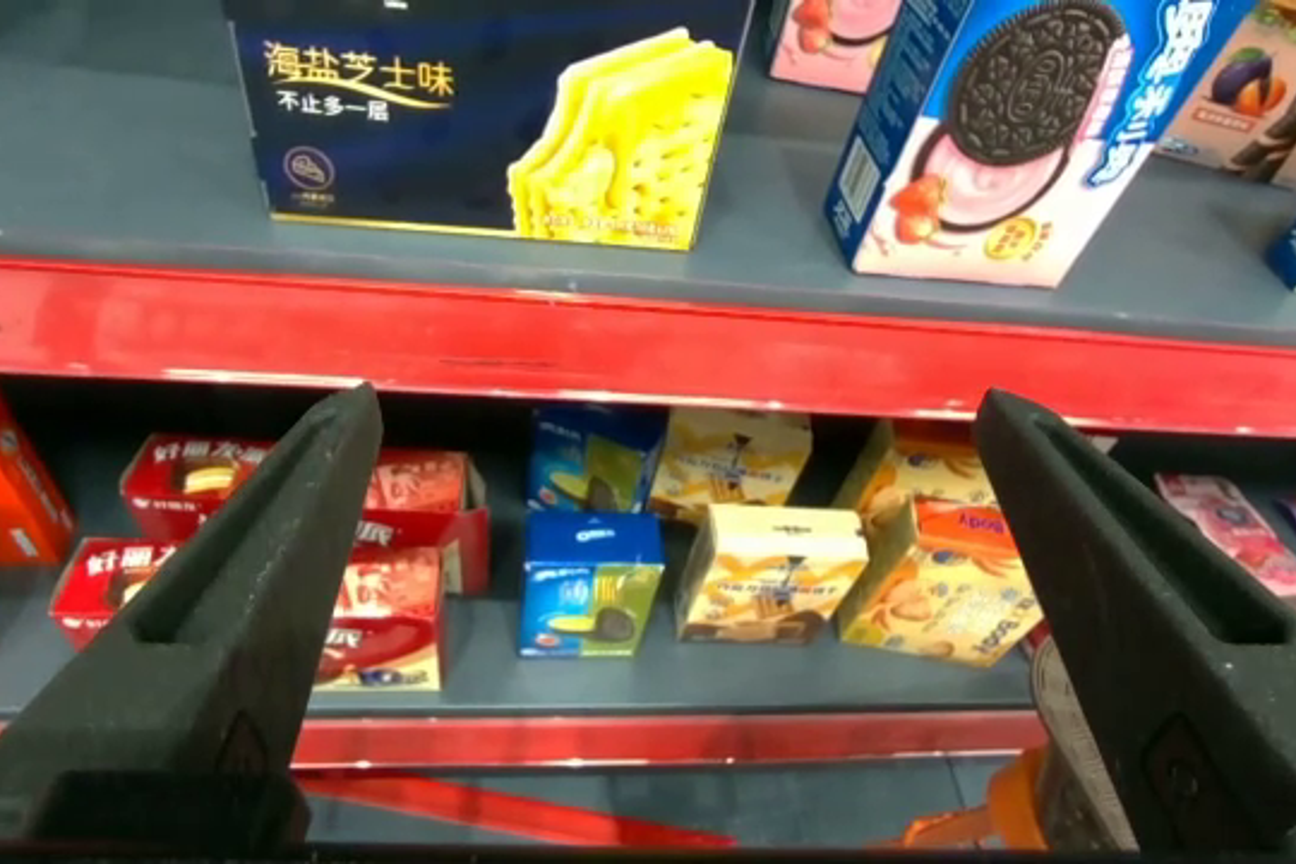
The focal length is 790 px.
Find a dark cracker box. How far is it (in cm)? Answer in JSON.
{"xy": [486, 109], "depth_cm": 24.0}
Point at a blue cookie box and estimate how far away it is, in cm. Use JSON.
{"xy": [1016, 121], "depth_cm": 25.6}
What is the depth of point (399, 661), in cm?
51.0
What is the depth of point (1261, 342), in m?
0.32
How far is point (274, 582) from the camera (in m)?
0.09
